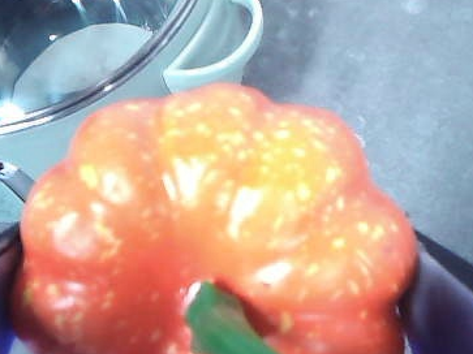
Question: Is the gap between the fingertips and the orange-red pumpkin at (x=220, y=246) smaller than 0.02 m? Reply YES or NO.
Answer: NO.

